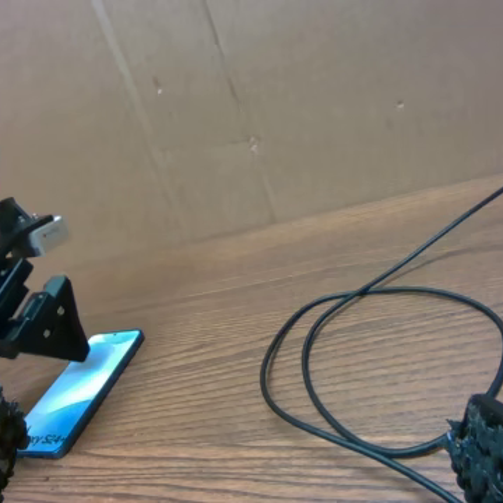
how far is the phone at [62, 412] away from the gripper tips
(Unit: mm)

377

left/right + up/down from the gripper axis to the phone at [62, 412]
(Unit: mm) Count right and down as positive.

-168, 237

